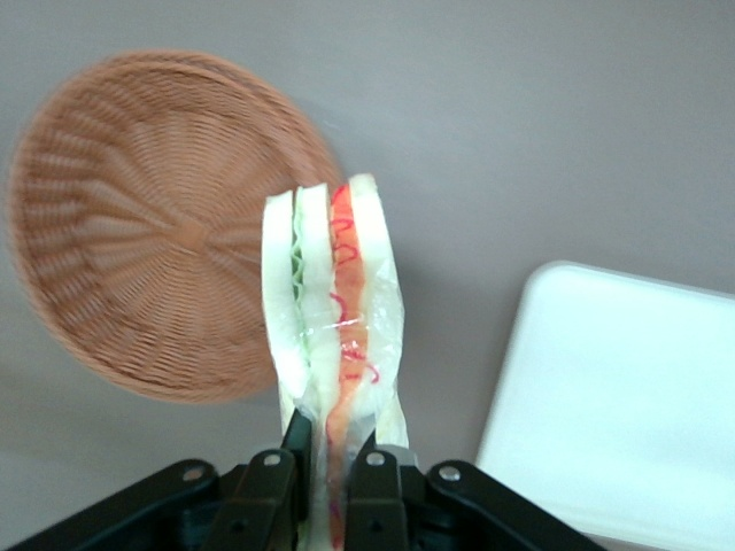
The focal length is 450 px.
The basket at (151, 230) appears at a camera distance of 0.41 m.
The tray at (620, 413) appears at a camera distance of 0.43 m.
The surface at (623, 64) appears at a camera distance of 0.37 m.
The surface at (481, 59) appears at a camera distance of 0.38 m.
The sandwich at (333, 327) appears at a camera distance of 0.15 m.
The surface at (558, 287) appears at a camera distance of 0.41 m.
